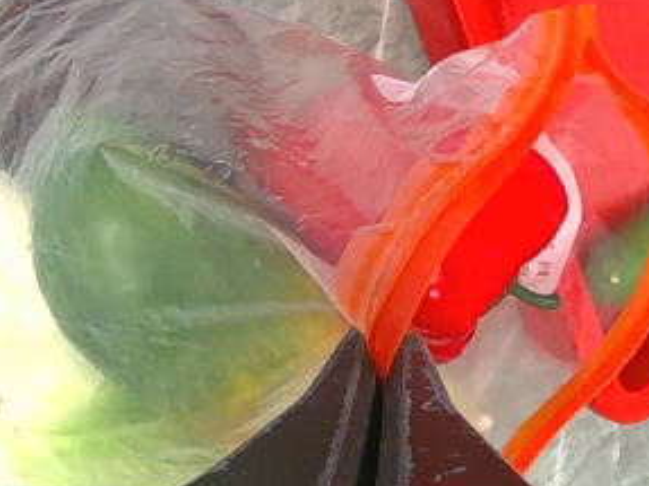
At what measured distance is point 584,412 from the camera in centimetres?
44.7

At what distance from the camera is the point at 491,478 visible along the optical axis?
3.30 inches

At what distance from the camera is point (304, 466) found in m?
0.088

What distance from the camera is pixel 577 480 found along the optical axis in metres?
0.447

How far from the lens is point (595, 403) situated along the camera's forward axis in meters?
0.359

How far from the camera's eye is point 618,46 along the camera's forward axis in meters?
0.435

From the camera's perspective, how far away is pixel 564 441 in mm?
444

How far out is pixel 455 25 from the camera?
335 mm
